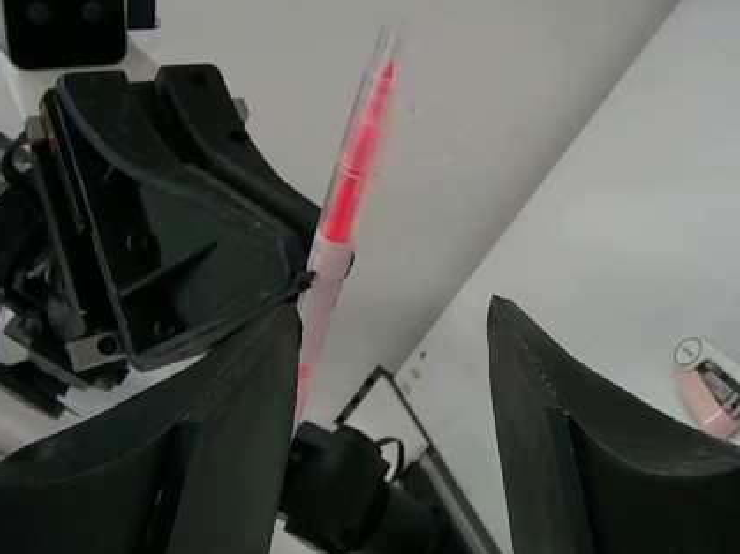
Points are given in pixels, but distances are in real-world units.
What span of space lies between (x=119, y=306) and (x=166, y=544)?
158mm

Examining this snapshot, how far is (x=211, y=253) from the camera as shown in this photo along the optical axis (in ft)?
0.662

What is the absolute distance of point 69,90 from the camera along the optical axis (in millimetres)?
227

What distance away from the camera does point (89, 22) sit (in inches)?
9.98

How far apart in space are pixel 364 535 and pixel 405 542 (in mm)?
34

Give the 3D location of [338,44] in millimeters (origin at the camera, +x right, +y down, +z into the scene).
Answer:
(-36, -267, 789)

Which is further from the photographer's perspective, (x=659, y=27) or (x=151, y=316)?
(x=659, y=27)

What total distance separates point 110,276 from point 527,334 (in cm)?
15.1

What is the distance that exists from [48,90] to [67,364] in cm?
15.5

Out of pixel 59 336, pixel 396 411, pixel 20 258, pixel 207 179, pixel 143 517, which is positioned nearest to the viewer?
pixel 143 517

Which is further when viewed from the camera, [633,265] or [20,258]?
[633,265]

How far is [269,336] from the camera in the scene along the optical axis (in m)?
0.122

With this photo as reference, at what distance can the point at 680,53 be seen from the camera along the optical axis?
724 millimetres

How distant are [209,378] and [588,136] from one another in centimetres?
76.5

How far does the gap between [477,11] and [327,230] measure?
72.2 cm

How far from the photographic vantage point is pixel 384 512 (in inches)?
21.42

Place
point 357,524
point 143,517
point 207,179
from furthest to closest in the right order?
point 357,524
point 207,179
point 143,517

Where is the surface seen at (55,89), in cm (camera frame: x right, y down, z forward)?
(-10.3, -6.2, 23.2)

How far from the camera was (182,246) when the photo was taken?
21.6 cm

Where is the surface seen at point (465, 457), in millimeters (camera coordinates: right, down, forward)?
(84, 158, 618)

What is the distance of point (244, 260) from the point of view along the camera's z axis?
0.617 feet

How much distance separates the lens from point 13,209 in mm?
292

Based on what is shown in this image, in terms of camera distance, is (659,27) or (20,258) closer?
(20,258)
